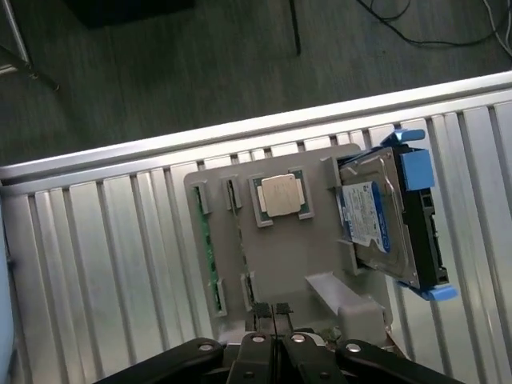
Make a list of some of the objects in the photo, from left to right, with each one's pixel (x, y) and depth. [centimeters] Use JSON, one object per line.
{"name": "metal chair leg", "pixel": [22, 63], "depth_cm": 102.0}
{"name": "green ram module", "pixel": [205, 226], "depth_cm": 34.4}
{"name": "green ram module", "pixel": [249, 285], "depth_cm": 34.0}
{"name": "gray plastic tray", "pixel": [280, 256], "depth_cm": 35.9}
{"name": "hard drive", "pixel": [386, 208], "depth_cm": 23.9}

